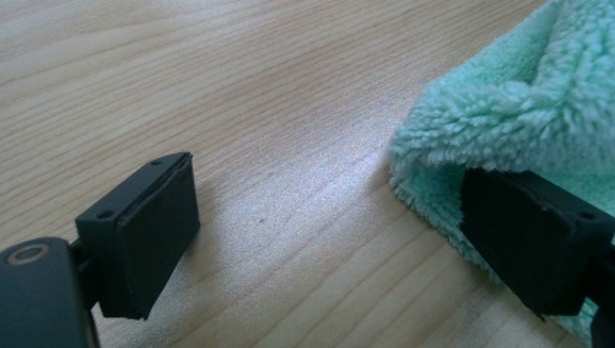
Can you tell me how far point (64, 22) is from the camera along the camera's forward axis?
0.422 ft

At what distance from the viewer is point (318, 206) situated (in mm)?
103

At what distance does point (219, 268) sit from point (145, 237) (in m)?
0.032

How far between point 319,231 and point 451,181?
0.043 meters

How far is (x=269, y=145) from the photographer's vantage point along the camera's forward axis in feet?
0.362

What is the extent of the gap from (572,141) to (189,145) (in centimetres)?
10.9

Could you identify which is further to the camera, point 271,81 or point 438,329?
point 271,81

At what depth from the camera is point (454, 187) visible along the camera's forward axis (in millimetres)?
93

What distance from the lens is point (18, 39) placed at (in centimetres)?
12.5

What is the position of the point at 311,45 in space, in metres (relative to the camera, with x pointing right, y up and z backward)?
(0.001, 0.052, -0.128)

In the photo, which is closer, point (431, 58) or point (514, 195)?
point (514, 195)

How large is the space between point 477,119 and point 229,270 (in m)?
0.080

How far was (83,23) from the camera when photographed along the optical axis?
0.129 m

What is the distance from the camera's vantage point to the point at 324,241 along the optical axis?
0.098 metres

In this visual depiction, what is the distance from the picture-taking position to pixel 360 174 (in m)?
0.107

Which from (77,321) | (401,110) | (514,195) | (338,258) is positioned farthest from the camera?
(401,110)

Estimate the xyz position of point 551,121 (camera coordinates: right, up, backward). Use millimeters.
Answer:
(56, 12, -72)

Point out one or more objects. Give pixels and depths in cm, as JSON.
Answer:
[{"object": "cloth", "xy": [522, 94], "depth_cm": 7.5}]
